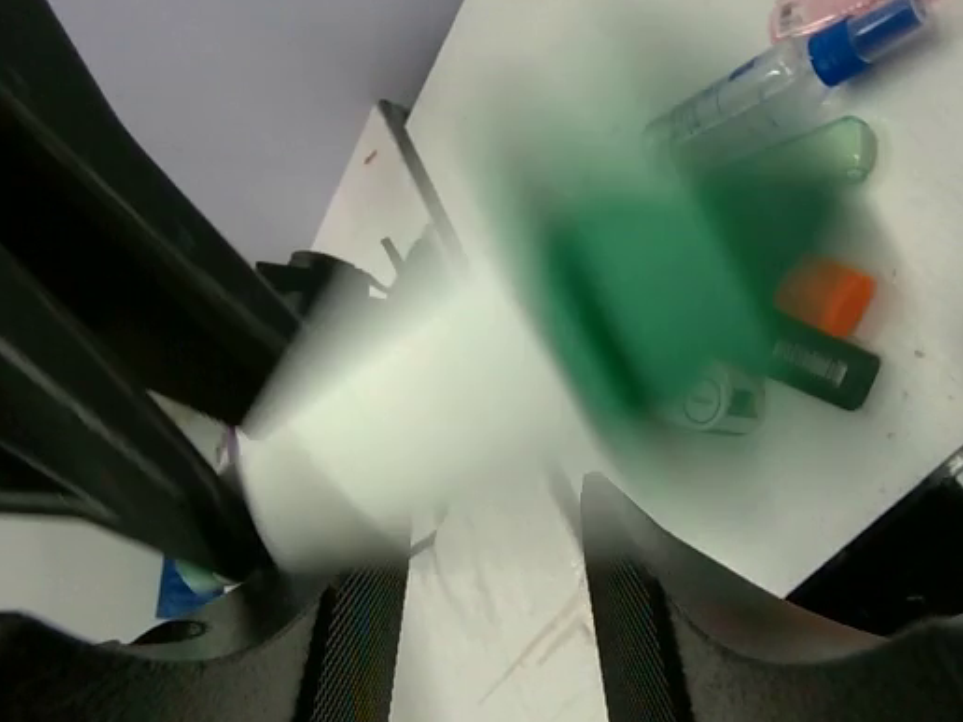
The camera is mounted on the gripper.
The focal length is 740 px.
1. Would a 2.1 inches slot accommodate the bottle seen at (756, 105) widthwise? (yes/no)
yes
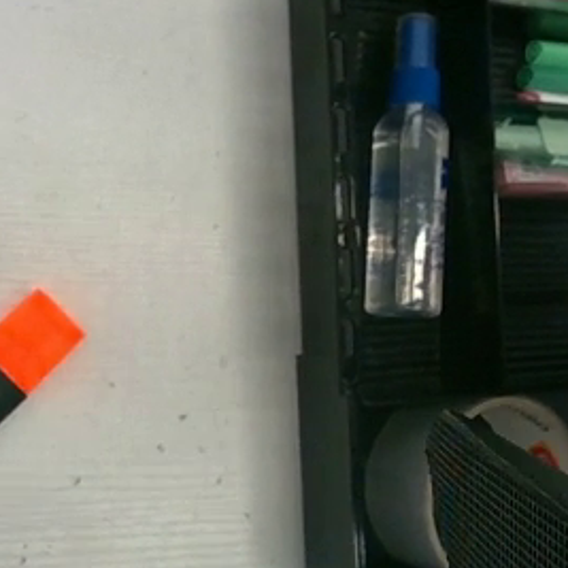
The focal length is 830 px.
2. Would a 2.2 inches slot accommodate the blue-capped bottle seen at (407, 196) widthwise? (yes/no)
yes
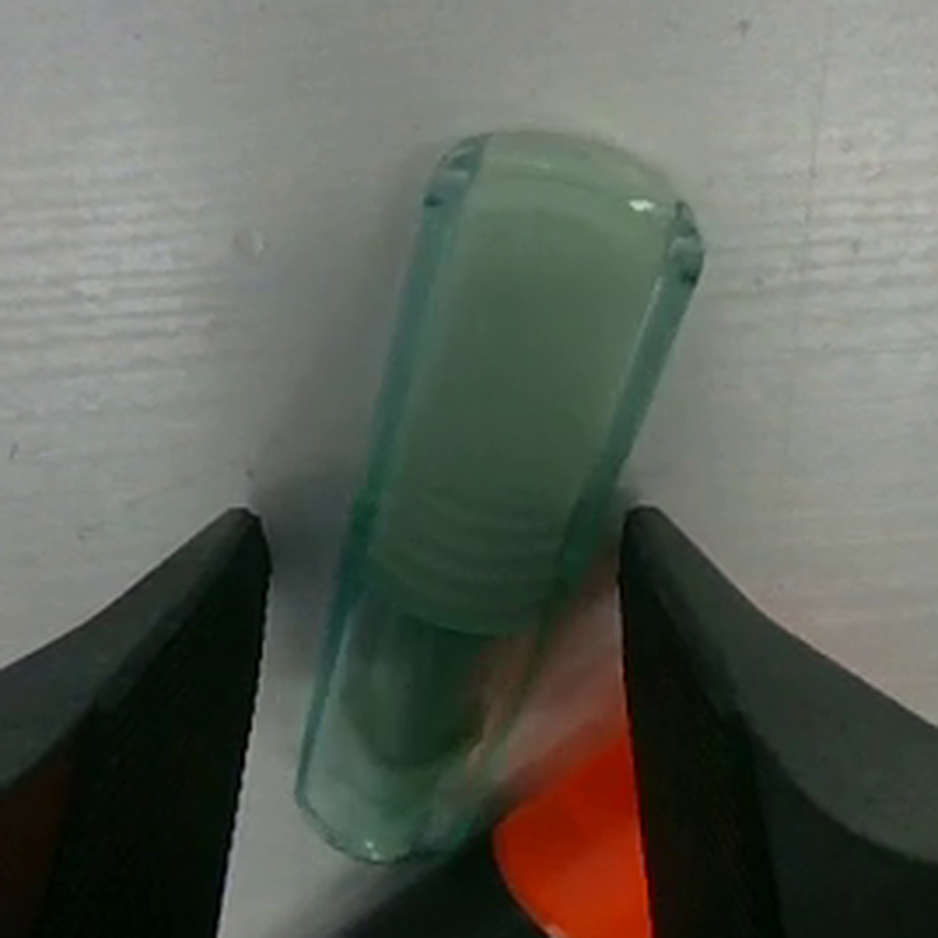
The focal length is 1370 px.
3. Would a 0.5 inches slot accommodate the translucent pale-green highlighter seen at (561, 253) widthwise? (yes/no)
no
